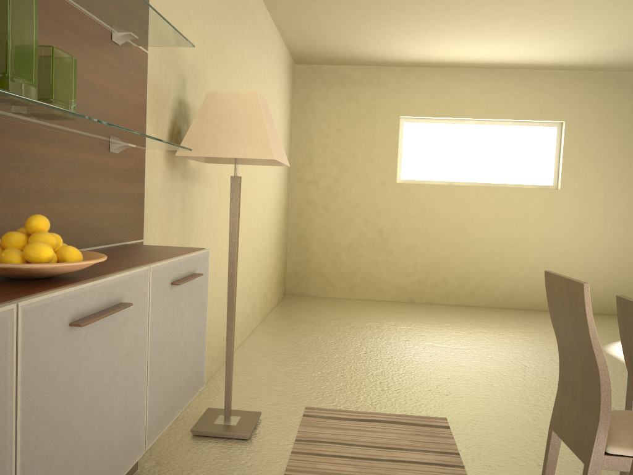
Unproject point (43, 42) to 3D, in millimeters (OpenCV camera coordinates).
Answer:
(-802, -571, 1611)

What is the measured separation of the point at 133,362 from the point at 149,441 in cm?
32

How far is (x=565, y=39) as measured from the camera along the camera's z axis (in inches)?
219

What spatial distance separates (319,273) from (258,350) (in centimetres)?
275

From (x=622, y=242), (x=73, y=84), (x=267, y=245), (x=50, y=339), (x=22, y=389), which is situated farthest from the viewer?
(x=622, y=242)

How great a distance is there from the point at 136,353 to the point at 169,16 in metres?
1.83

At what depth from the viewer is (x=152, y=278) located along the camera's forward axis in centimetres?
164

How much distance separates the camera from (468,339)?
17.2ft

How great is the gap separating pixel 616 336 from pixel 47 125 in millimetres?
5813

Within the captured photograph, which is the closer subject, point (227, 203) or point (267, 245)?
point (227, 203)

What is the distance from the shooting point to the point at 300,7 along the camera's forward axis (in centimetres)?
496

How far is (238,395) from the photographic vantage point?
347 cm

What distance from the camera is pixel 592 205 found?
6.81 m

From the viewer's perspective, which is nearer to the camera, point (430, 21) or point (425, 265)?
point (430, 21)

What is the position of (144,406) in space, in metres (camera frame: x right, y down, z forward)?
(-0.51, 0.50, 1.62)

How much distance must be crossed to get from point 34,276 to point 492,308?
21.2ft

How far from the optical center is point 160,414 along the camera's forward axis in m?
1.76

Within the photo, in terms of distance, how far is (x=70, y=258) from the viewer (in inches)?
49.5

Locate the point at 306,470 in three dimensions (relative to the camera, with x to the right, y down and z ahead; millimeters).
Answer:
(-47, 1078, 2540)

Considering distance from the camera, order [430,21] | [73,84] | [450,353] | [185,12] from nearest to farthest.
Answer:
[73,84] < [185,12] < [450,353] < [430,21]

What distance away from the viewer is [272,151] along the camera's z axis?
2.65 meters

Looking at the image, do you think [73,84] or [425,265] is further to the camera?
[425,265]

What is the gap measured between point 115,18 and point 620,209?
6647mm
